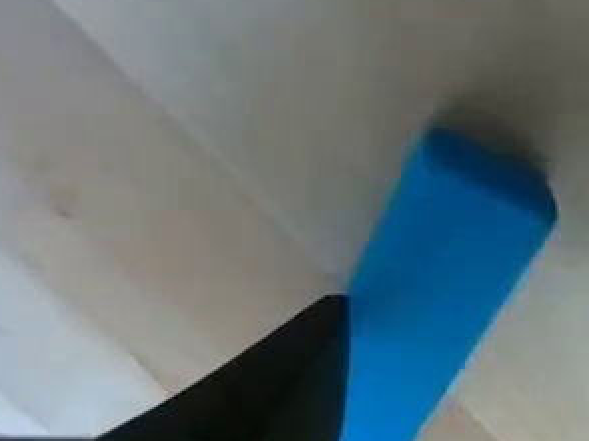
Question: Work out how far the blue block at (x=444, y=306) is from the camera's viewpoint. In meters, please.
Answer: 0.109 m

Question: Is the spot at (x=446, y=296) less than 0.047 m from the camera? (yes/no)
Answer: no

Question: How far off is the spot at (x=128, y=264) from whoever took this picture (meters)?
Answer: 0.136 m

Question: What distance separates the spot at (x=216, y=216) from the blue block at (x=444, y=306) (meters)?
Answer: 0.046 m

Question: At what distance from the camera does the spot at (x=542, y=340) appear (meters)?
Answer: 0.122 m

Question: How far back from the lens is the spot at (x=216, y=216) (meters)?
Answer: 0.126 m

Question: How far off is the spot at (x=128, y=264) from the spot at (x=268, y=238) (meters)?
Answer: 0.030 m

